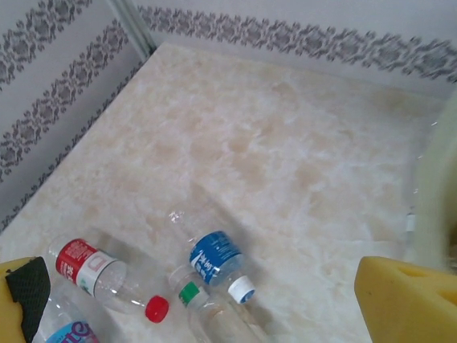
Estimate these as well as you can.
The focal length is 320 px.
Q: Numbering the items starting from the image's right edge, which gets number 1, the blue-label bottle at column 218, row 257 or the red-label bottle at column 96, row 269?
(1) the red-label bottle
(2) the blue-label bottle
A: 2
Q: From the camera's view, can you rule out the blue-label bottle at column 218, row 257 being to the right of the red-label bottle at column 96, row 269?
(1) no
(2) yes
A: 1
